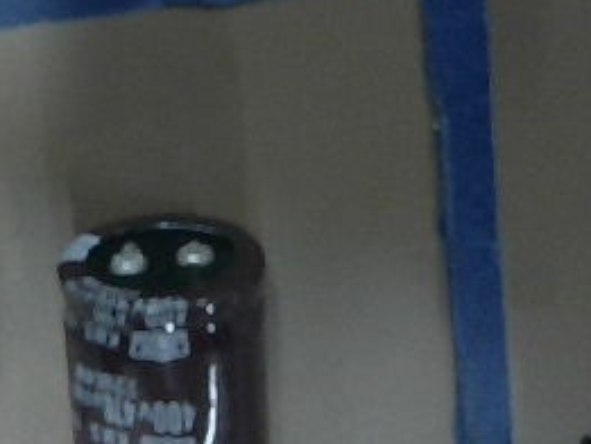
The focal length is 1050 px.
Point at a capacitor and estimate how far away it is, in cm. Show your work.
Position in the image: (164, 291)
Opposite edges: (72, 416), (262, 411)
Span in the image = sqrt((262 - 72)**2 + (416 - 411)**2) = 190 px
Real span ~ 2.7 cm
Distance = focal length * real span / span in the image = 1050 * 2.7 / 190 = 14.9 cm
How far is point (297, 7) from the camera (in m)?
0.157
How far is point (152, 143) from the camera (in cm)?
16.4
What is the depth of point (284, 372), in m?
0.175
